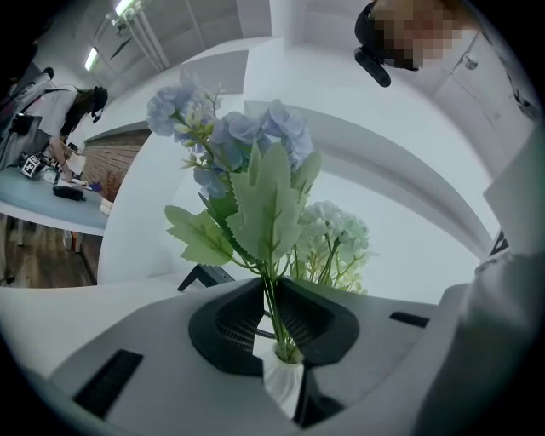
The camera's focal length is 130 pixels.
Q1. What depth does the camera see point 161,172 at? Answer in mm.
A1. It's about 339 mm away.

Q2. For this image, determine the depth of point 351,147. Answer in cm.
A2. Approximately 49 cm.

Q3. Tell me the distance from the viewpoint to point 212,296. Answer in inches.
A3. It's roughly 3 in from the lens.

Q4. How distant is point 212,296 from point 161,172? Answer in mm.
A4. About 466 mm.

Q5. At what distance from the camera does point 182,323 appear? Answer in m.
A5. Roughly 0.04 m.

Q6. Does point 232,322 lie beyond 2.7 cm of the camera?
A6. Yep.

